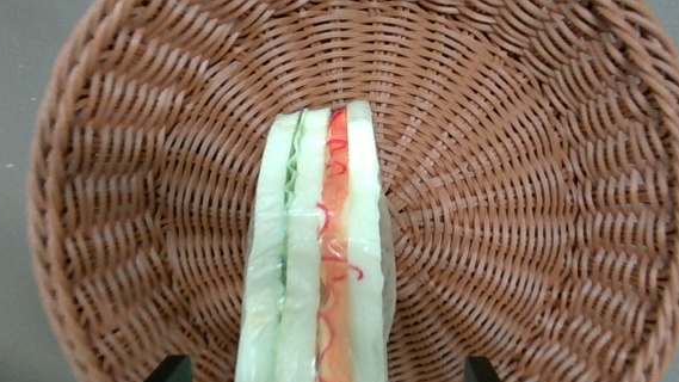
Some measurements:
- In photo terms, if a rope tied to the reddish-brown wicker basket at pixel (542,161) is pulled leftwards, does the reddish-brown wicker basket at pixel (542,161) move away from the centre or toward the centre?
- Toward the centre
- One statement says the reddish-brown wicker basket at pixel (542,161) is right of the image centre; another says it is left. Which should be accepted, the first or the second?
- The first
